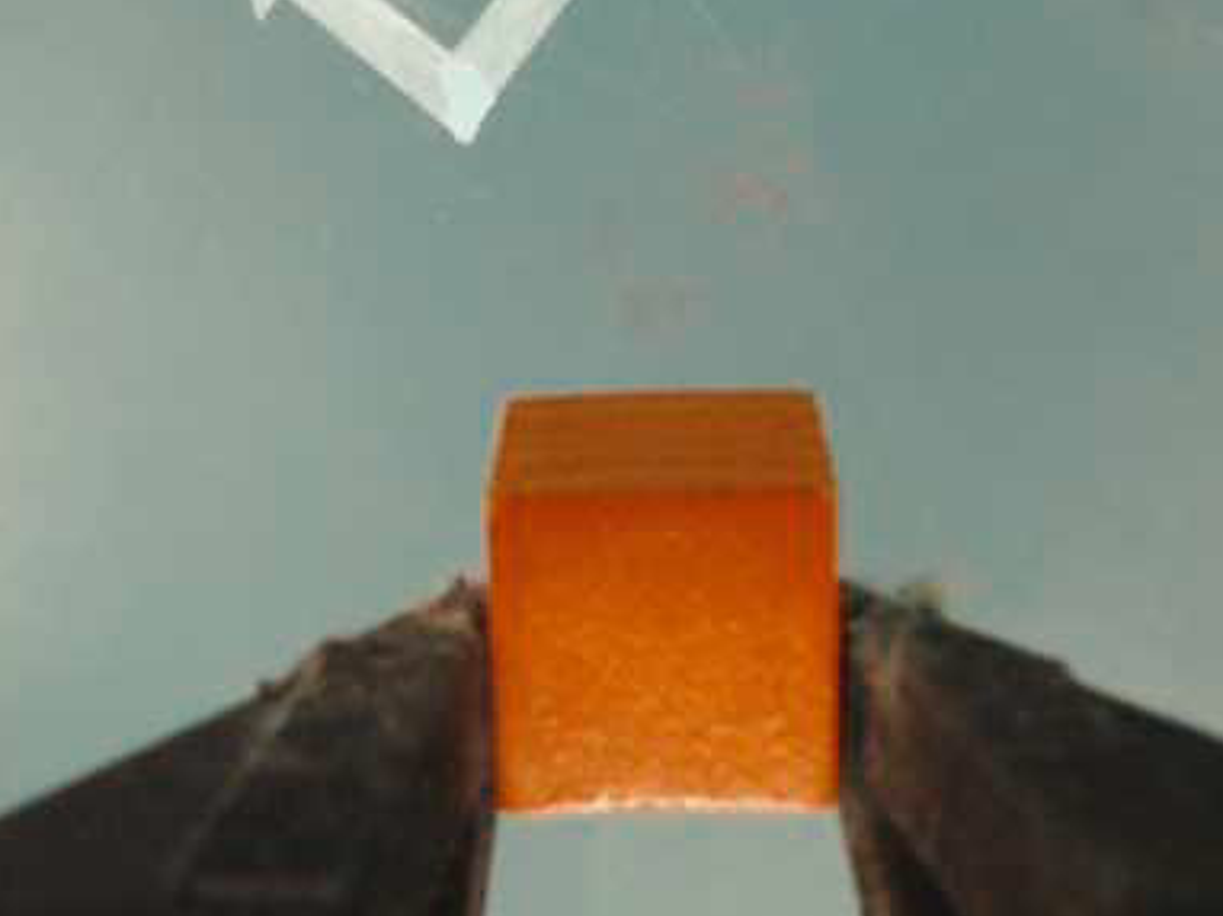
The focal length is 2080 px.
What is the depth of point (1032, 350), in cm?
42.6
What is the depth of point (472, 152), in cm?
42.4
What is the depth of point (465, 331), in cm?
43.7
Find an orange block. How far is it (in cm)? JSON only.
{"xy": [664, 530], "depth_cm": 13.5}
